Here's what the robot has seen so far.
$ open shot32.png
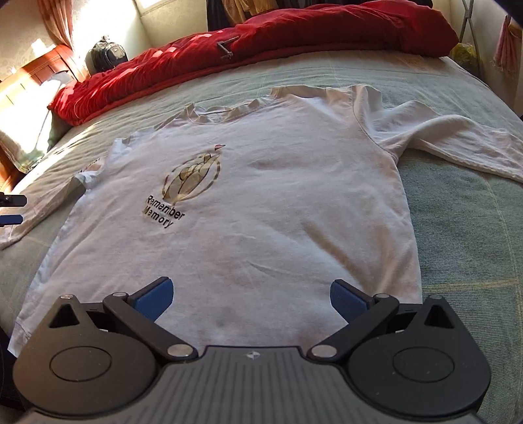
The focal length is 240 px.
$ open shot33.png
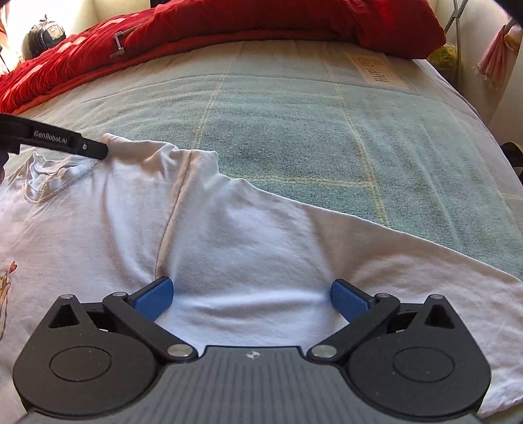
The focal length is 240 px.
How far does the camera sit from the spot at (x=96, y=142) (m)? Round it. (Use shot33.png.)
0.20
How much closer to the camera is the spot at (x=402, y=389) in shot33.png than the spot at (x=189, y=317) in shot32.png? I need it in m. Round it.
0.14
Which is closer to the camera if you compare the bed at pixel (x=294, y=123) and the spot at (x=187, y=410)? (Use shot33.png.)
spot at (x=187, y=410)
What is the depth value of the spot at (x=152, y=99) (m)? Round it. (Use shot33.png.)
0.30
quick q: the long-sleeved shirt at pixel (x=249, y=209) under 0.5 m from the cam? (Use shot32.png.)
yes
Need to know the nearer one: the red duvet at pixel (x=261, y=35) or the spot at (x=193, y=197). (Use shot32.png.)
spot at (x=193, y=197)
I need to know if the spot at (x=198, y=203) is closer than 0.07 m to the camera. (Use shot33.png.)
no
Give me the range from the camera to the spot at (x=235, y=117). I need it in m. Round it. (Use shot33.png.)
0.24
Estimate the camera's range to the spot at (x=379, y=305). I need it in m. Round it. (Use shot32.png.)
0.08
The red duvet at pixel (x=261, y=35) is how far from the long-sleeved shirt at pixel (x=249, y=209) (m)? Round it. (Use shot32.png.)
0.64
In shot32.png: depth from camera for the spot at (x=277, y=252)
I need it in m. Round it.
0.19
